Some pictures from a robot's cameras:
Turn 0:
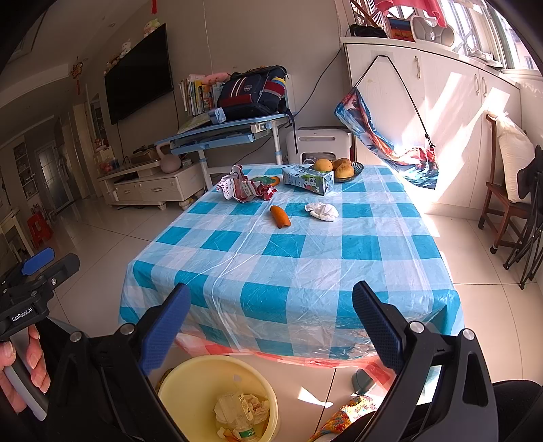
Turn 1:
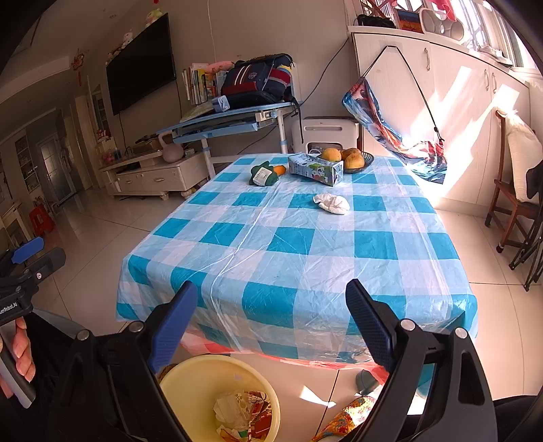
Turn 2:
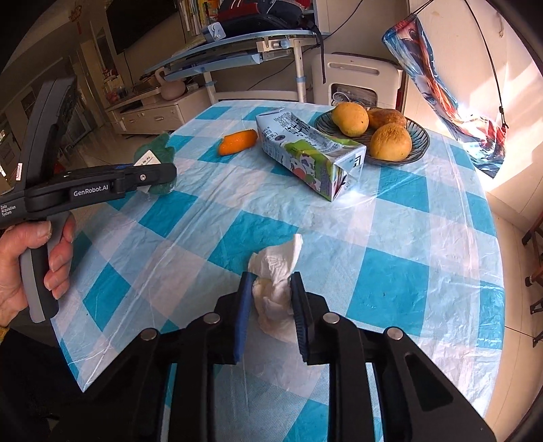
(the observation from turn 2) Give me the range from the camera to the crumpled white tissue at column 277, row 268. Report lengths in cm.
12.4 cm
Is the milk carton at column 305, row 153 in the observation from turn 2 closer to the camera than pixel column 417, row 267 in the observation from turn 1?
yes
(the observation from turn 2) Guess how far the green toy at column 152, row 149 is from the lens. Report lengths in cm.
17.3 cm
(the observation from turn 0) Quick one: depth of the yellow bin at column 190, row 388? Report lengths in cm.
32.6 cm
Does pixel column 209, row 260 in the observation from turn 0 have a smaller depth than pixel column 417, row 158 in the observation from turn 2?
no
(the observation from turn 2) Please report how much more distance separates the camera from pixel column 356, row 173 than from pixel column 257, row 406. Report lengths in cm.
8.7 cm
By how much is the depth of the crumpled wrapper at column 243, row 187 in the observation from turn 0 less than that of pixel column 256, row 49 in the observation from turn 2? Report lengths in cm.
11.6 cm
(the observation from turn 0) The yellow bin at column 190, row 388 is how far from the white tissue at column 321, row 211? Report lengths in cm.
45.6 cm
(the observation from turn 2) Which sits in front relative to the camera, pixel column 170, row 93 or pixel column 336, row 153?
pixel column 336, row 153
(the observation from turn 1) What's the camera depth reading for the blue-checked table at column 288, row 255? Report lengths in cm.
25.5 cm
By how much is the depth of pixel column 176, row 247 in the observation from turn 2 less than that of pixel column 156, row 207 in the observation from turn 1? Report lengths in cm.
138.2 cm
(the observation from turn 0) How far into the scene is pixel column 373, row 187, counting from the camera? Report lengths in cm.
43.9 cm
